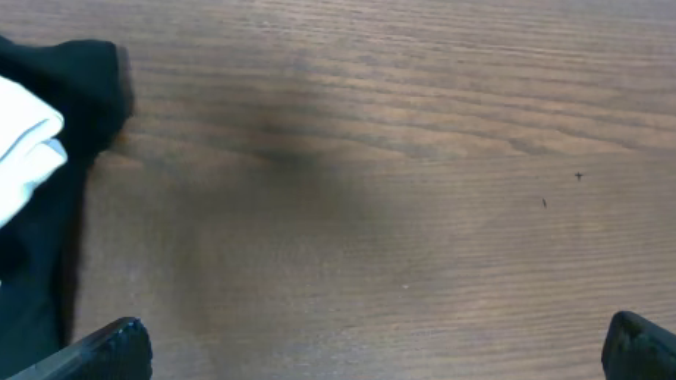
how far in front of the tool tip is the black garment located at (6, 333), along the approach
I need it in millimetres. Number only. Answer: 80
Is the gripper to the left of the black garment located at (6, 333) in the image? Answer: no
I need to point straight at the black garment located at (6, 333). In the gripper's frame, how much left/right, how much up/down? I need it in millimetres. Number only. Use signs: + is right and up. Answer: -154, -80
